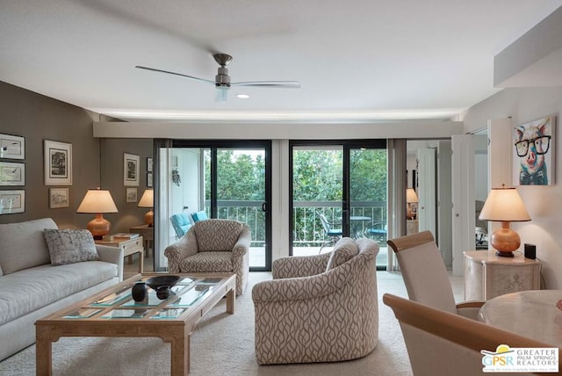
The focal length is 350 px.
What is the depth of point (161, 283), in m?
2.818
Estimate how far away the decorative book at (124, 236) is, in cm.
460.5
